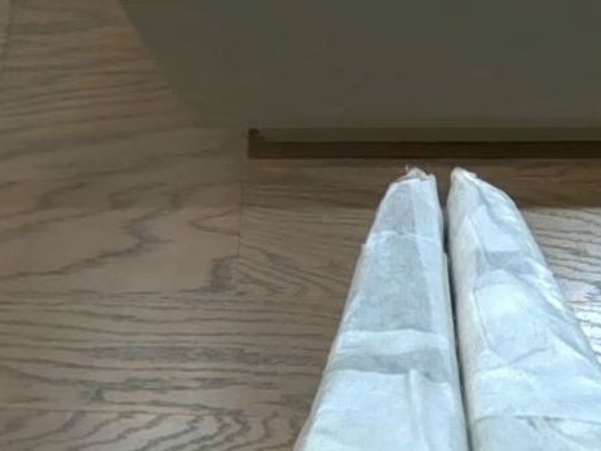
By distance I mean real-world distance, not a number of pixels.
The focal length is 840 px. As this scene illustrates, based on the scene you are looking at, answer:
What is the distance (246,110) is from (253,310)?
0.726ft

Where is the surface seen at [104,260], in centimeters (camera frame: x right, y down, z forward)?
(-21.2, 3.9, 95.8)

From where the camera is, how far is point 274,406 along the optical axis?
88.6 cm

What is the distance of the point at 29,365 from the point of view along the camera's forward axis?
3.064ft

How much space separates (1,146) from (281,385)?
1.422 ft

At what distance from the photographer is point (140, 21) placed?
0.671 meters

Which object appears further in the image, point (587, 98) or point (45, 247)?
point (45, 247)

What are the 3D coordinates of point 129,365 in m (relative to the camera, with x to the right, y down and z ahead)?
(-0.177, 0.149, 0.918)

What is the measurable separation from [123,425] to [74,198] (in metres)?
0.264

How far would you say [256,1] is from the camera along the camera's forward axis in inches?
24.99

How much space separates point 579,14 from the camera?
0.633 m

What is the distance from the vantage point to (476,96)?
77.5cm

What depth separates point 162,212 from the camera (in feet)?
3.169

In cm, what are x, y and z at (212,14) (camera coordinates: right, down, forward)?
(-6.4, -16.1, 66.2)

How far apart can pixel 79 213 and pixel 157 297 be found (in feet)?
0.446

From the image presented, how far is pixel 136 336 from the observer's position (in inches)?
36.52

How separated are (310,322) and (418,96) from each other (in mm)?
272

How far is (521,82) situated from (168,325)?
0.449 metres

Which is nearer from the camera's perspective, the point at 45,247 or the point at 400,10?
the point at 400,10

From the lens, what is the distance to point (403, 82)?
0.755 meters
